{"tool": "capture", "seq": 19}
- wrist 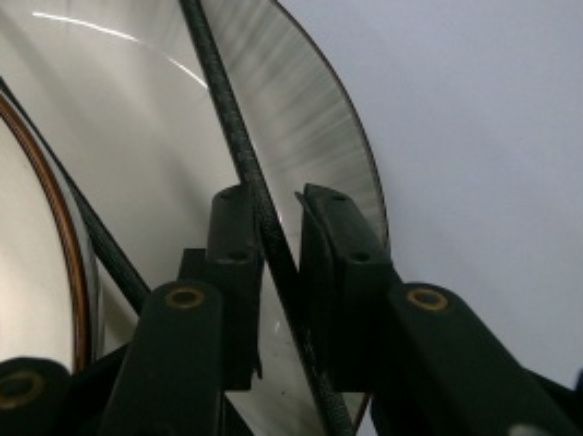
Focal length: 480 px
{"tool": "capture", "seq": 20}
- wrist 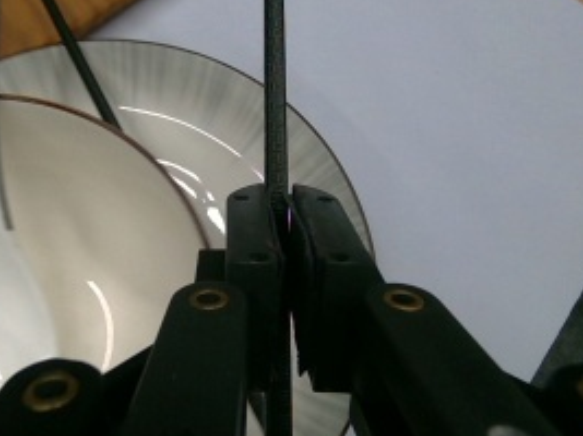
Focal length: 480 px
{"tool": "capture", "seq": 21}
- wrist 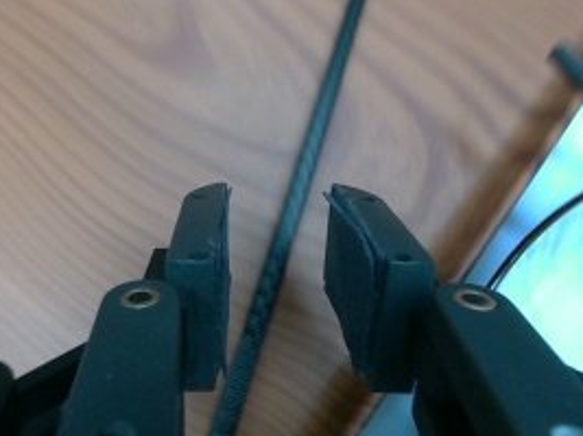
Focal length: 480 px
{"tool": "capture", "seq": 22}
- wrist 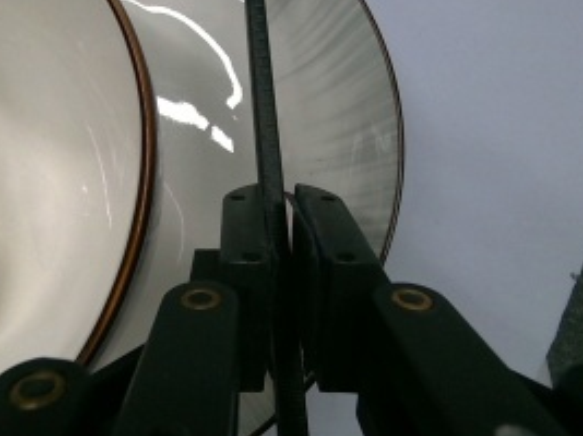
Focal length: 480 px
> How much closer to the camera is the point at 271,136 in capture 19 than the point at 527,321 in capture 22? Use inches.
0.8
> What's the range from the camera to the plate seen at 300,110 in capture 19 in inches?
5.0
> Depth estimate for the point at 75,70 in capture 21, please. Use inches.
5.2
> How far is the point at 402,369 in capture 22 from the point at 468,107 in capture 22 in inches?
4.9
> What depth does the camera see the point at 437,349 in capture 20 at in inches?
2.5
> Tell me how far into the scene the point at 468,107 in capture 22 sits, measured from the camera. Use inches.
6.5
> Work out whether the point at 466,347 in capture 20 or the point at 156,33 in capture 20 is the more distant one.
point at 156,33 in capture 20
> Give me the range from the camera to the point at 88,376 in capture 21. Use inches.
2.1
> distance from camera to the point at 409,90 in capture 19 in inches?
6.4
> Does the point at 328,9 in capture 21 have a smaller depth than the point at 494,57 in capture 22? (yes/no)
Yes
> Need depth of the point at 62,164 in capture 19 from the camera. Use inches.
4.8
